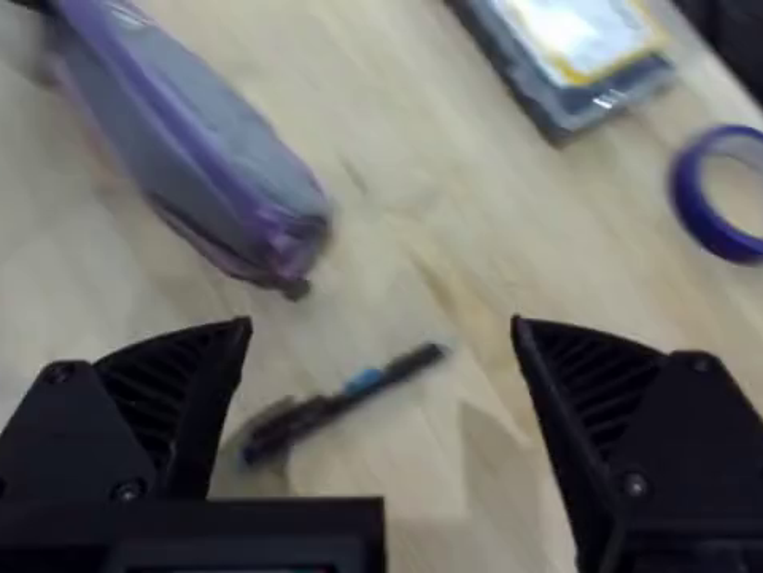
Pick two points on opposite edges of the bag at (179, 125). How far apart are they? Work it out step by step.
Actual size ≈ 7.3 cm
Opposite edges: (132, 175), (223, 80)
Apparent size = √((223 - 132)² + (175 - 80)²) = 132 px
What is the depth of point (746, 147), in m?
0.424
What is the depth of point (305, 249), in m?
0.312
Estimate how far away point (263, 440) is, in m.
0.319
